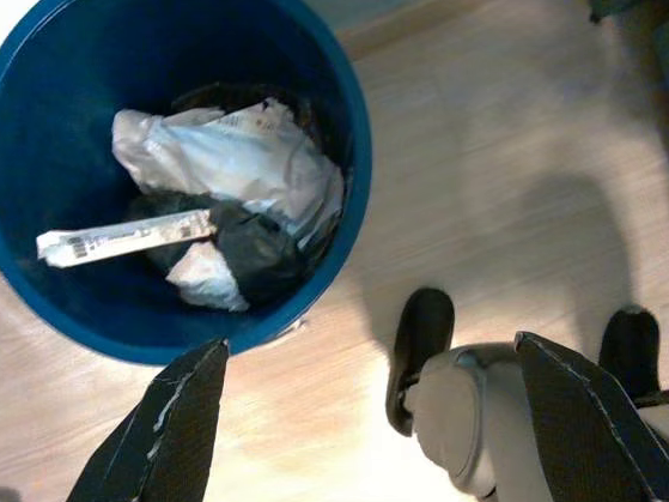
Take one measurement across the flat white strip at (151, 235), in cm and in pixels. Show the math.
Actual span ≈ 14.5 cm
Edges: (37, 252), (216, 226)
Span in pixels = √((216 − 37)² + (252 − 226)²) = 181 px
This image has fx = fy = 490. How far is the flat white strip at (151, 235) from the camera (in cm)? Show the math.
Distance from the camera = focal length × actual span / span in pixels = 490 × 14.5 / 181 = 39.3 cm
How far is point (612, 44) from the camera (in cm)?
62.0
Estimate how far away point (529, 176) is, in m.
0.62
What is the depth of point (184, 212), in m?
0.48
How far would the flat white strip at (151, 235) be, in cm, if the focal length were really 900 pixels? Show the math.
Distance from the camera = focal length × actual span / span in pixels = 900 × 14.5 / 181 = 72.1 cm
